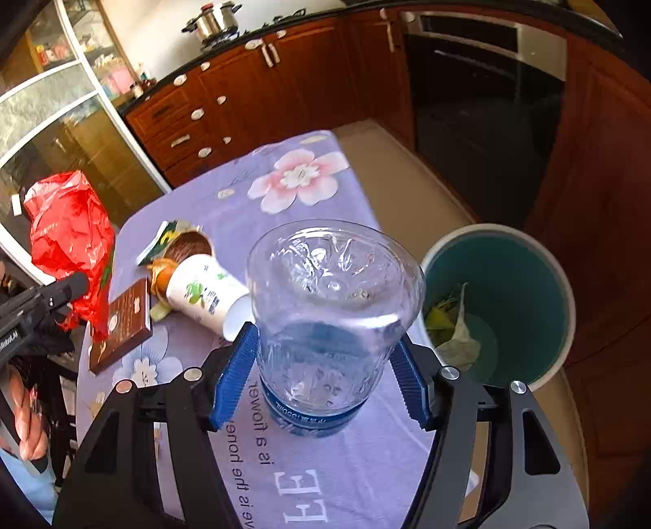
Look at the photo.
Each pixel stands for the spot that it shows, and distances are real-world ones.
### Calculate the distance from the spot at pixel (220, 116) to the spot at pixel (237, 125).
~10.7 centimeters

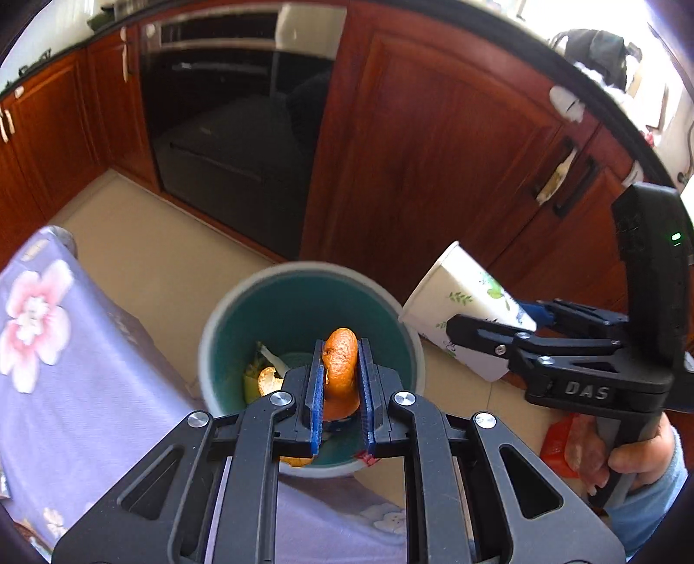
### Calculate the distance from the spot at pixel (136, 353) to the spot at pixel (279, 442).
~22.5 centimeters

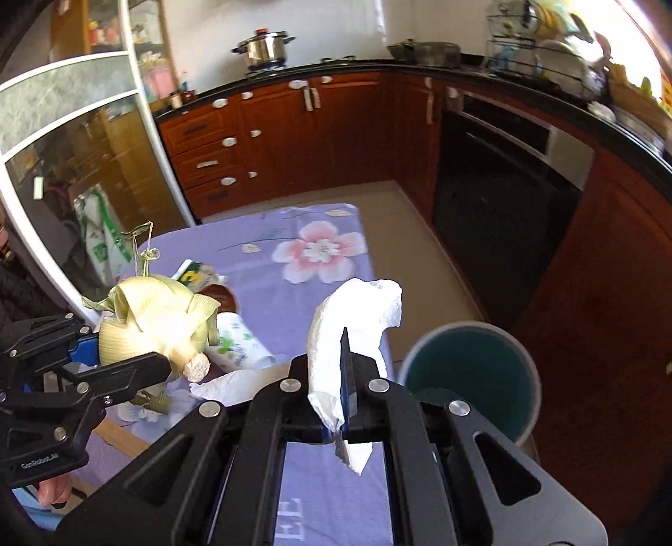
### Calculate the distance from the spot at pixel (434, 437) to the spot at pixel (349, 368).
~3.9 centimeters

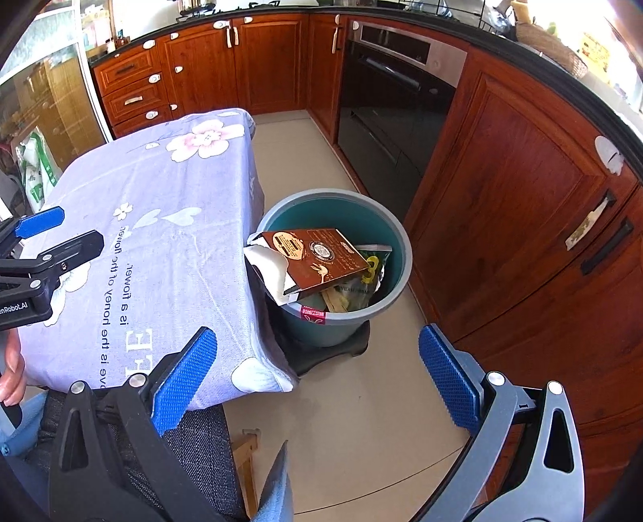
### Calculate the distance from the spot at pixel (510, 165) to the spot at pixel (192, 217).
~49.6 centimeters

